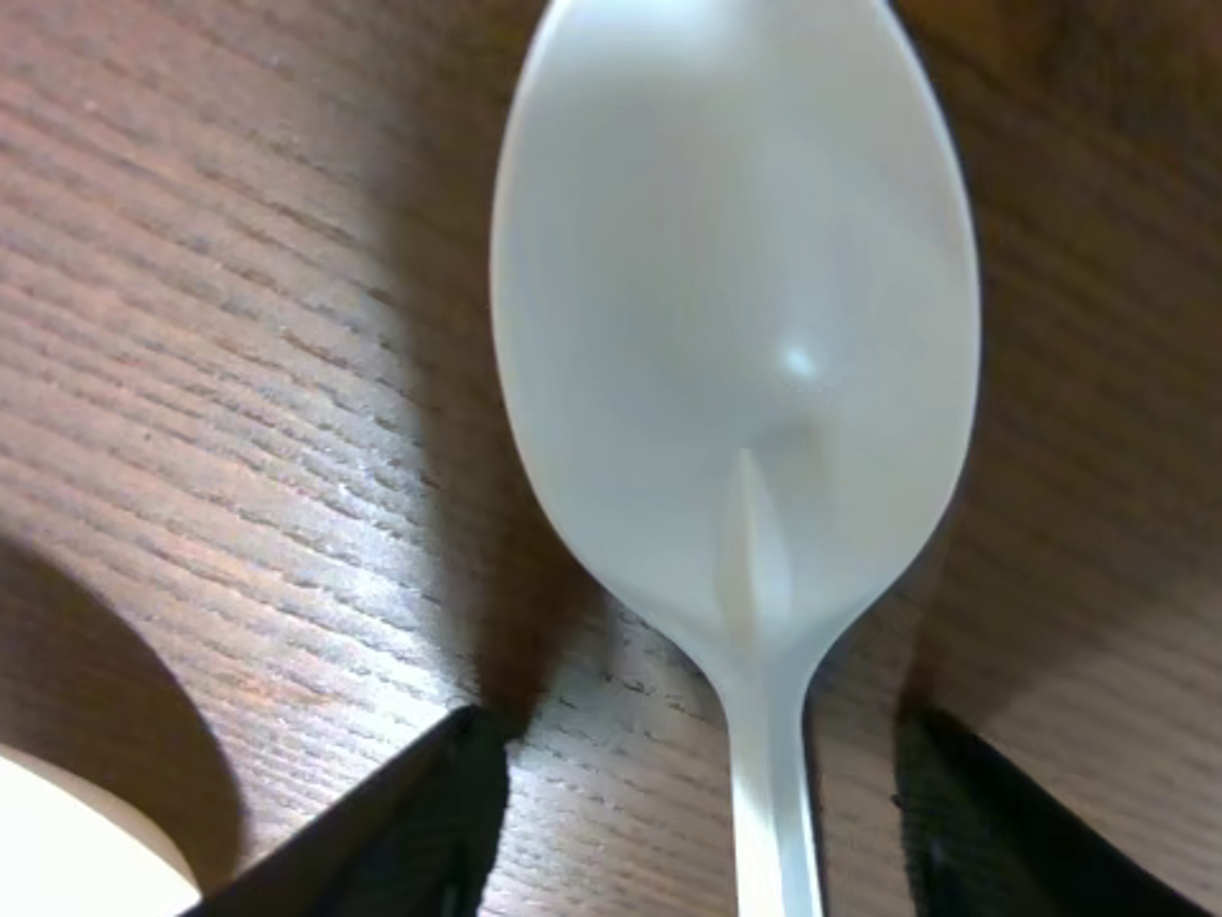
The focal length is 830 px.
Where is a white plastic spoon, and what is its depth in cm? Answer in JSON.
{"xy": [739, 271], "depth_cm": 6.3}
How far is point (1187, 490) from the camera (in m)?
0.081
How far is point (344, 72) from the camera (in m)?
0.067
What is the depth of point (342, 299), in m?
0.075
